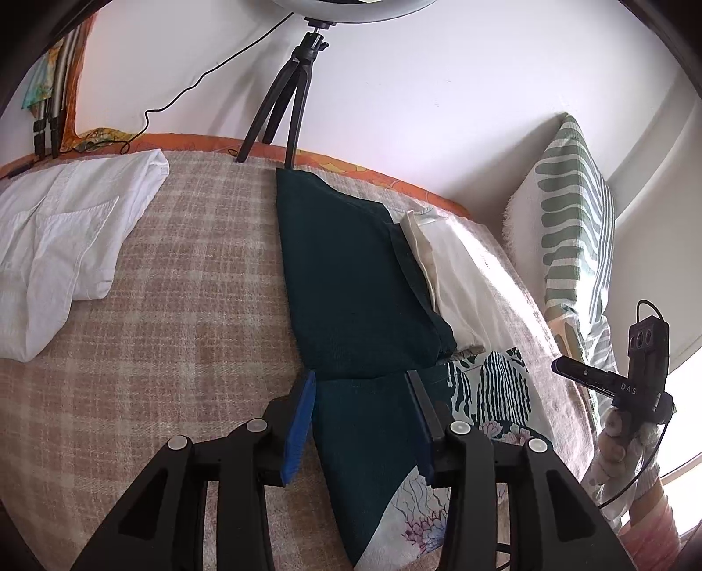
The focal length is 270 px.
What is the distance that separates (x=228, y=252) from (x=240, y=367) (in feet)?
0.359

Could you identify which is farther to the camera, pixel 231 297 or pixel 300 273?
pixel 300 273

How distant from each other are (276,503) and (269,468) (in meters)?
0.104

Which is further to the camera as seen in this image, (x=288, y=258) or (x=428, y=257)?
(x=428, y=257)

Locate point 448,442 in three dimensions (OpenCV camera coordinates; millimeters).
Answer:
(29, 42, 71)

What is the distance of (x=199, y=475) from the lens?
6.0cm

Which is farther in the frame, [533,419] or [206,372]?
[533,419]

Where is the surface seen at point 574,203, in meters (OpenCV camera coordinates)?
(0.519, -0.234, 0.445)

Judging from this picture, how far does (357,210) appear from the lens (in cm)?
34.2

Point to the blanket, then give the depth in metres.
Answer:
(184, 308), 0.176 metres

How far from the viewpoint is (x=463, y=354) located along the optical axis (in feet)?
0.890

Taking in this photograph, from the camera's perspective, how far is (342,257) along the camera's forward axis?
27.2cm

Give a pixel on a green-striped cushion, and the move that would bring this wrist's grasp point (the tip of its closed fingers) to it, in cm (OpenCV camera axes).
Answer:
(571,220), offset (50.7, -22.7, 32.7)

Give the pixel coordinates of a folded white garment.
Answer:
(66, 246)

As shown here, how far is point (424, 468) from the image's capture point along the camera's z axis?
71mm

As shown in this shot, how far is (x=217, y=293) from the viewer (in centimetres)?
19.6

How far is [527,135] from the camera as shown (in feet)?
1.542

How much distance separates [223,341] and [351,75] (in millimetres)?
434

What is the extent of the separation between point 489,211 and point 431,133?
0.344m

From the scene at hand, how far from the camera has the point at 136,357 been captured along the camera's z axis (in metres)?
0.138
